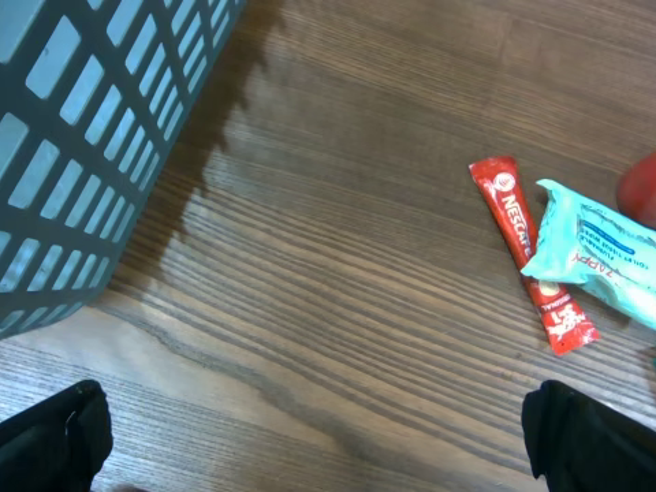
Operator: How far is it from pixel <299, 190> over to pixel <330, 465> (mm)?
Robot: 196 mm
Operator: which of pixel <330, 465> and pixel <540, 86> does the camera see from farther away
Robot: pixel <540, 86>
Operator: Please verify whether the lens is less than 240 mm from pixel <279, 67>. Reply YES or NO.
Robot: NO
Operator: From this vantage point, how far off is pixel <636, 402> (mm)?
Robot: 323 mm
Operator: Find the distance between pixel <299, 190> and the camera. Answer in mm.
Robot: 333 mm
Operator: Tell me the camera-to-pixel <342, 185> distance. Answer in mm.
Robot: 336 mm
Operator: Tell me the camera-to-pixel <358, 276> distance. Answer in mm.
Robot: 326 mm
